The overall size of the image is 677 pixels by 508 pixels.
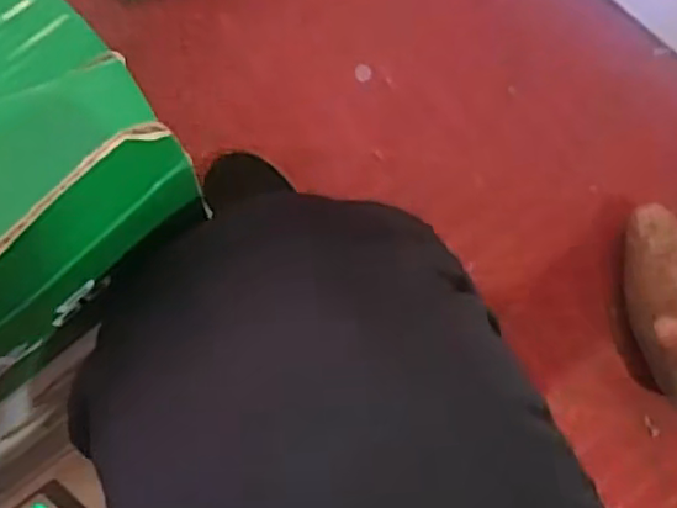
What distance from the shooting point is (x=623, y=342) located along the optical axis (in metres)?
0.671

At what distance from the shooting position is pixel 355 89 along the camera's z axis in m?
0.680

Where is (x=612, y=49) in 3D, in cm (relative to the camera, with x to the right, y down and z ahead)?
(23.5, -17.7, 71.7)

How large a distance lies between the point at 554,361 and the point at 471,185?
0.160 m

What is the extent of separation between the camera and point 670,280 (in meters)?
0.627

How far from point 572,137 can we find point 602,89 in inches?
1.98

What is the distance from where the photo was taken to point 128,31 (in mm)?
684

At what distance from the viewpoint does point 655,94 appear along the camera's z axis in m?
0.714

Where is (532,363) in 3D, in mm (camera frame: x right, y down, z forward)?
(157, 89, 677)

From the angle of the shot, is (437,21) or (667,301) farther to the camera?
(437,21)

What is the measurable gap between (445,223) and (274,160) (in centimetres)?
15.2

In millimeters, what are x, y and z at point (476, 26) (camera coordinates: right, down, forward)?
(117, -196, 706)

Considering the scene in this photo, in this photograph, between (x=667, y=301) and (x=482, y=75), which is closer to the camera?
(x=667, y=301)

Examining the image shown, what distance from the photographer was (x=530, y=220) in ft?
2.282

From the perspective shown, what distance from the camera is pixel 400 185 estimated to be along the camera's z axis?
26.64 inches

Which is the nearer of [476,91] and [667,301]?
[667,301]

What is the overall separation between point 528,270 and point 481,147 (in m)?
0.111

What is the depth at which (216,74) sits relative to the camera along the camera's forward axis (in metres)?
0.673

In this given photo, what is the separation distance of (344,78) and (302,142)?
6.5 centimetres

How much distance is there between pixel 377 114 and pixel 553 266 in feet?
0.638

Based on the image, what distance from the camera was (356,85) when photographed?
0.679 m
